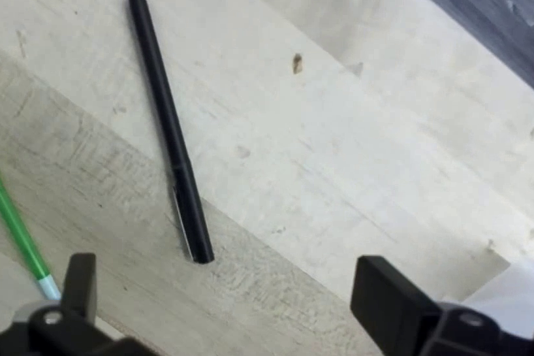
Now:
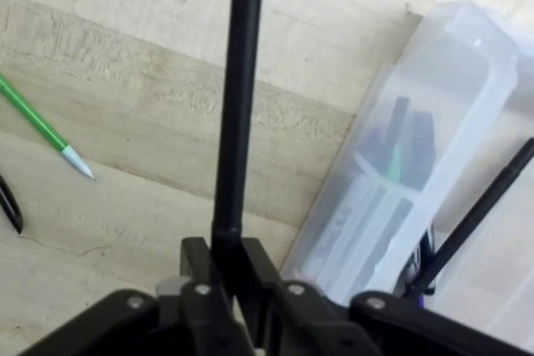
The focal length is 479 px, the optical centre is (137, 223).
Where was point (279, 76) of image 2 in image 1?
[327, 273]
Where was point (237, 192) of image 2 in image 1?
moved
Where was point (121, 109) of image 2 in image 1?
[129, 251]
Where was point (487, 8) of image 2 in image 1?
out of view
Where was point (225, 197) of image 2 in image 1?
moved
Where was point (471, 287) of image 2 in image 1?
out of view
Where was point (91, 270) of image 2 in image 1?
out of view
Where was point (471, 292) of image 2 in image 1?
out of view
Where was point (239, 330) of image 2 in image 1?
on the gripper
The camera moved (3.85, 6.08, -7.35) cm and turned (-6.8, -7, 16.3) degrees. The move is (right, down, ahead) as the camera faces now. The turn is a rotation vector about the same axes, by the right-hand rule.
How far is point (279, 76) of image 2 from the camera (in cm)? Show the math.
Match in image 1: (327, 273)
Lens distortion: small
With the camera's turn undone = (327, 273) rotated by (6.8, 7, -16.3) degrees = (397, 151)
Disparity in x = 397 - 279 = 118 px
Pixels from centre = 397 - 137 = 260 px
Depth = (focal length · move right - pixels from centre · move ahead) / disparity = (479 · 3.85 - 260 · (-7.35)) / 118 = (1844.15 - (-1911)) / 118 = 3755.15 / 118 = 31.8 cm
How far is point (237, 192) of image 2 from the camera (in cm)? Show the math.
Match in image 1: it moved, so can't triangulate
Depth by eye ≈ 15.7 cm
